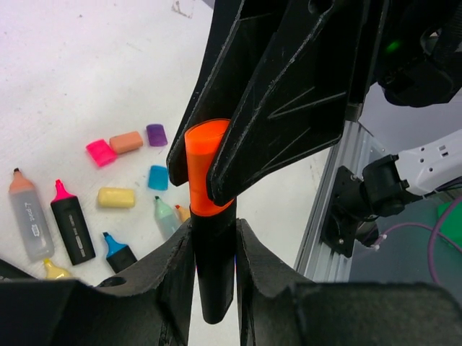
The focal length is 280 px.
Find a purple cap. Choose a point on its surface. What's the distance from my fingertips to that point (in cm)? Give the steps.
Where the fingertips would meet: pixel (219, 221), depth ~ 14.8 cm
Purple cap: pixel (156, 133), depth ~ 40.6 cm
Forward = object depth - fingertip depth = 40.6 - 14.8 = 25.8 cm
Right of the fingertips ~ -10.6 cm
Down from the fingertips ~ -8.4 cm
Distance = sqrt(forward**2 + right**2 + down**2) = sqrt(25.8**2 + (-10.6)**2 + (-8.4)**2) = 29.1 cm
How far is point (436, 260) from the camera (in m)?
0.639
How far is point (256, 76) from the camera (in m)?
0.102
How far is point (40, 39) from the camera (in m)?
0.391
